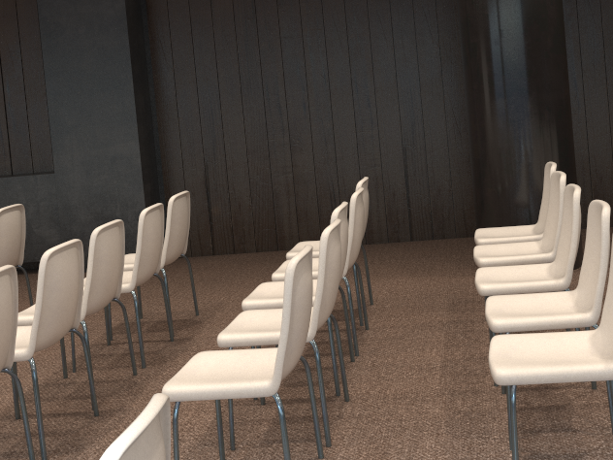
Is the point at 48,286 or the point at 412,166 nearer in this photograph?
the point at 48,286

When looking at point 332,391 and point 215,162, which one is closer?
point 332,391

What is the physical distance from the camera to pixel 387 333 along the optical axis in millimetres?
5199

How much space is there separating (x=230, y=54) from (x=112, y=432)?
472cm

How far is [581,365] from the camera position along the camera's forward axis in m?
2.89

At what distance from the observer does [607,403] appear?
12.4ft

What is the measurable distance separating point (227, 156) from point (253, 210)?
0.57 metres

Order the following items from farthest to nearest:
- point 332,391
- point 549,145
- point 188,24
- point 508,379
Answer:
point 188,24, point 549,145, point 332,391, point 508,379

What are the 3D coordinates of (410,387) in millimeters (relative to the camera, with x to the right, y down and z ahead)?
(512, 760, 4250)

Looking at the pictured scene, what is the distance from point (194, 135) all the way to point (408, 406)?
4.84 meters

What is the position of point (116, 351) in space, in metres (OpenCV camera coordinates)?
(-1.16, 0.73, 5.46)

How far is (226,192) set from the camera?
8.31m

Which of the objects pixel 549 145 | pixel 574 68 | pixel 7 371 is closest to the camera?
pixel 7 371

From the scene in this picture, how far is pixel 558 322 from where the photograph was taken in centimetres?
346

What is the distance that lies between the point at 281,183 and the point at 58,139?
6.95 feet

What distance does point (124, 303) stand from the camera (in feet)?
22.2

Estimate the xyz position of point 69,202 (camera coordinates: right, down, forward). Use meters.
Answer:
(-2.21, -0.27, 8.16)

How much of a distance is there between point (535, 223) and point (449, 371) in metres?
2.10

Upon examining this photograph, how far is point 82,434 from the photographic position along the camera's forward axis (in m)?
4.16

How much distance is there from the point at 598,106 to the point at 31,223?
5.43 m

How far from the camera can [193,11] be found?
26.4 ft

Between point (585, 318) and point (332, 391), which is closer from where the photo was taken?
point (585, 318)

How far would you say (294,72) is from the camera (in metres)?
8.00
